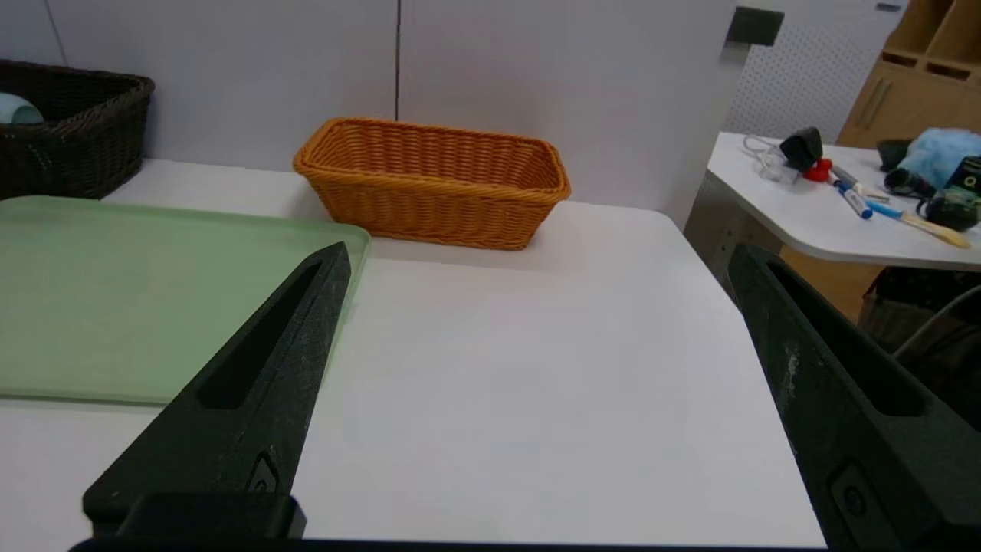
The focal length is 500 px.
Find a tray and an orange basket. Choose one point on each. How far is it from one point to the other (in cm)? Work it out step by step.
Tray: at (114, 291), depth ≈ 42.8 cm
Orange basket: at (436, 199), depth ≈ 52.3 cm
Gap across the image ≈ 28.5 cm
Depth gap = 52.3 − 42.8 = 9.5 cm
Straight-line distance = √(gap across the image² + depth gap²) = √(28.5² + 9.5²) = 30.0 cm
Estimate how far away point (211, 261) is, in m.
0.483
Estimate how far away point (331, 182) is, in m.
0.503
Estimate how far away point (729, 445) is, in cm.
37.4
